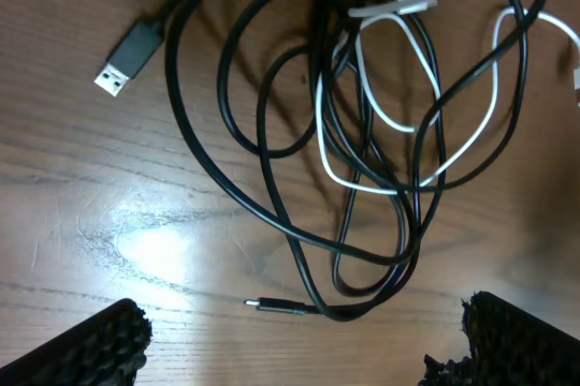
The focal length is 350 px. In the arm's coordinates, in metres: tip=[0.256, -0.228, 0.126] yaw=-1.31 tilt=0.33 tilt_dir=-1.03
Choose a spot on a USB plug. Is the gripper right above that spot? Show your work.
USB plug: pixel (133, 53)
Spot straight below the gripper: (234, 172)
Gap right in the image ≈ -0.047 m
Gap up in the image ≈ 0.069 m
Image right, in the arm's axes = (cos(yaw), sin(yaw)) = (cos(-1.31), sin(-1.31)) = (0.258, -0.966)
Image up, in the arm's axes = (-sin(yaw), cos(yaw)) = (0.966, 0.258)
Move = gap right × image right + gap up × image up = -0.047 × (0.258, -0.966) + 0.069 × (0.966, 0.258) = (0.055, 0.063) m
Goal = tip + move = (0.256, -0.228) + (0.055, 0.063) = (0.311, -0.165) m
Length of the move = √(0.055² + 0.063²) = 0.084 m
Lined up (within 0.02 m)? 0.084 ≥ 0.02, so no
